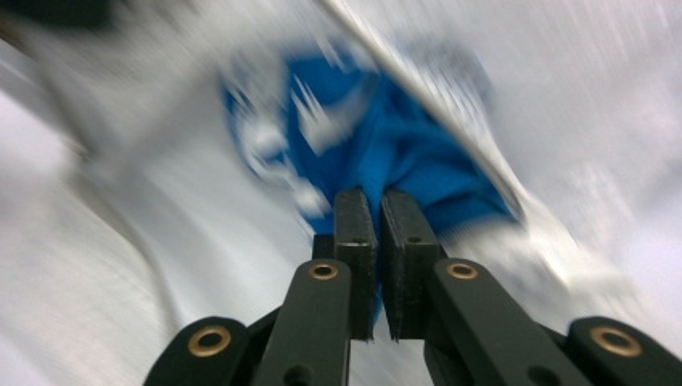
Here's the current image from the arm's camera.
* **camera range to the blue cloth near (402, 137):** 0.128 meters.
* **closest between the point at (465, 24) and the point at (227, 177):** The point at (227, 177).
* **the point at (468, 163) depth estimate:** 0.130 meters.
